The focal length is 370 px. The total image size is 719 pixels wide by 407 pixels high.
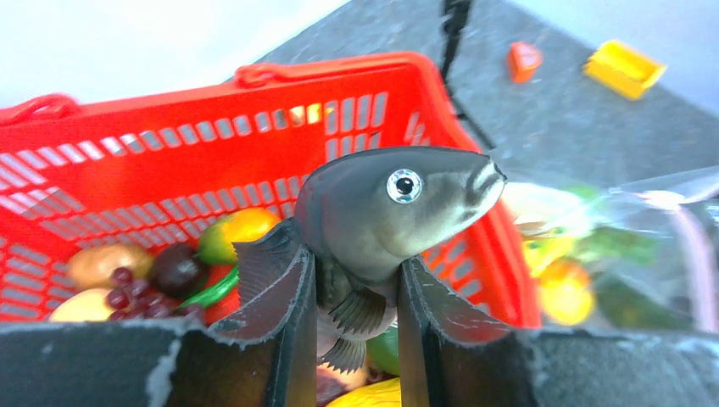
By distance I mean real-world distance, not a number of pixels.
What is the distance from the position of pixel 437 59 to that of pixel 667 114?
0.391 meters

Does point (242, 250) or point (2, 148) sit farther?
point (2, 148)

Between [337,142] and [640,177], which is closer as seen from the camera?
[337,142]

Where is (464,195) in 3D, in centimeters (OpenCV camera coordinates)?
(2.8, -0.3, 10.4)

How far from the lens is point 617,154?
562 mm

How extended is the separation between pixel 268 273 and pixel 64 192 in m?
0.322

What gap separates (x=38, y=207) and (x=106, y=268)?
0.284ft

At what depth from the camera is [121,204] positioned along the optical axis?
0.376 meters

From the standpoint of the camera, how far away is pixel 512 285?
22.8 centimetres

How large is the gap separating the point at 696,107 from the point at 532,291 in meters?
0.631

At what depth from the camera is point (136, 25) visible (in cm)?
48.4

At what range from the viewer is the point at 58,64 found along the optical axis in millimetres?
448

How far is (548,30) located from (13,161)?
0.807 meters

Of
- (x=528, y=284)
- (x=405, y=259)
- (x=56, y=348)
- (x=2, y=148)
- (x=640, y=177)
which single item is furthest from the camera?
(x=640, y=177)

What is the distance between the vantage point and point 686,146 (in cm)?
57.3

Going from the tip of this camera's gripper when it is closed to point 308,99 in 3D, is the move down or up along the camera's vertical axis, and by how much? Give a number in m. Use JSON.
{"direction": "up", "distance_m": 0.109}

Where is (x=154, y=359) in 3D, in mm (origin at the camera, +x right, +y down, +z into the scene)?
(-19, 14, 32)

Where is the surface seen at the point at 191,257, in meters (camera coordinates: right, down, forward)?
(-0.198, 0.060, 0.415)

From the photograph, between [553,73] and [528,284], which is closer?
[528,284]

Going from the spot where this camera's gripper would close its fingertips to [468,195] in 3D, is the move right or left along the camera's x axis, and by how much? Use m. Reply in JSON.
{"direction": "right", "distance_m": 0.031}

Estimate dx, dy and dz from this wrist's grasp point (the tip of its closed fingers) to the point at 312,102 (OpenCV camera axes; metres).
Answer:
(-0.044, -0.107, 0.167)

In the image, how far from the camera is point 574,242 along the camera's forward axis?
0.335 metres

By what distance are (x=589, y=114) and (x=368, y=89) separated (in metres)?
0.461

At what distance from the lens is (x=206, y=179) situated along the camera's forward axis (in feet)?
1.214

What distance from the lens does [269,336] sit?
0.200 ft

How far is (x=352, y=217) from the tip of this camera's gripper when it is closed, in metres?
0.039

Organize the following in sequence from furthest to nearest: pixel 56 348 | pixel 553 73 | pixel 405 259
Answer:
pixel 553 73 > pixel 405 259 > pixel 56 348
